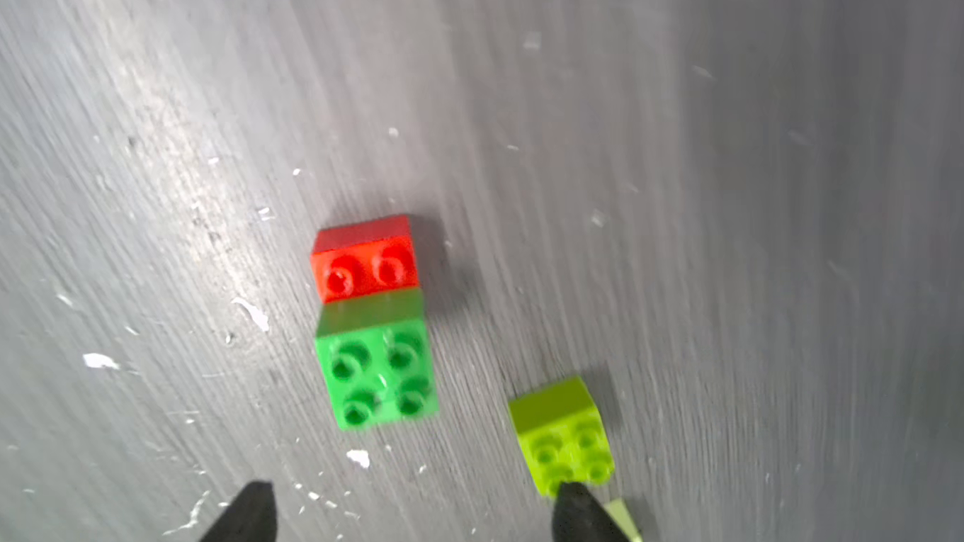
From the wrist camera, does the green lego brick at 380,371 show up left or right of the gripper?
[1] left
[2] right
1
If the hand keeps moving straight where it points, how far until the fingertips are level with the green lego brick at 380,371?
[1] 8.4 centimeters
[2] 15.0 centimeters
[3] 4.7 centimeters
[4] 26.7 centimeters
3
